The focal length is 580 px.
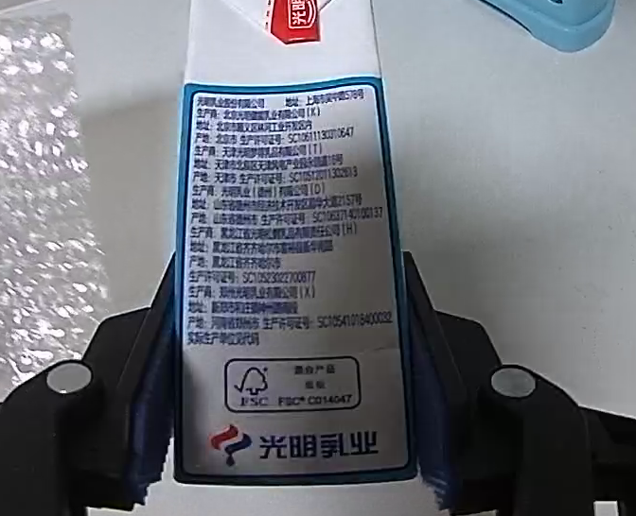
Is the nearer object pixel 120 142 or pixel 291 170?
pixel 291 170

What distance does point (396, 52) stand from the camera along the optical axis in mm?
402

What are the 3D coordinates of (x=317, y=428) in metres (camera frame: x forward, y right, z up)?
(0.092, 0.000, -0.028)

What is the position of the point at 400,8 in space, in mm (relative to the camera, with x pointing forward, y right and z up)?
(422, 66, 192)

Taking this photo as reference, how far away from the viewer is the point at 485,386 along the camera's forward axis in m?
0.08

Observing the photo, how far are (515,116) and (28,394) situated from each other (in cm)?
35.3

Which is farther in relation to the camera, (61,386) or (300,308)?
(300,308)

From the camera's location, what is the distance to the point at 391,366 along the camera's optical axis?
0.10 meters

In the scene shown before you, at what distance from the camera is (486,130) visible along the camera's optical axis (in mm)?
360

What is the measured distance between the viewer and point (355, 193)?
10.3cm

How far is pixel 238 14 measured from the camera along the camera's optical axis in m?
0.11

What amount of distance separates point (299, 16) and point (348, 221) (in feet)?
0.15

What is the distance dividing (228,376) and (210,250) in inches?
0.86

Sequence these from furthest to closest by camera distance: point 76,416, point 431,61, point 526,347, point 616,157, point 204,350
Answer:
point 431,61, point 616,157, point 526,347, point 204,350, point 76,416

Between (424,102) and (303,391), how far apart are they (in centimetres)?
31.9

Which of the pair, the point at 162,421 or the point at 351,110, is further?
the point at 351,110

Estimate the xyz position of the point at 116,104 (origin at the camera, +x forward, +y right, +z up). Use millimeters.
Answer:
(412, -153, 112)

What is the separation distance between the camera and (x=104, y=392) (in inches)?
3.12

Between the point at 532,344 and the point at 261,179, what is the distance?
0.24m

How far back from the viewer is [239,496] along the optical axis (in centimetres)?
28.0

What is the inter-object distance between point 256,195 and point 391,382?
40mm

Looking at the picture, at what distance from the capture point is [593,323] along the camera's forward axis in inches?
11.60

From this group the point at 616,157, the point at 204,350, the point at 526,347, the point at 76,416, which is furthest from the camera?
the point at 616,157
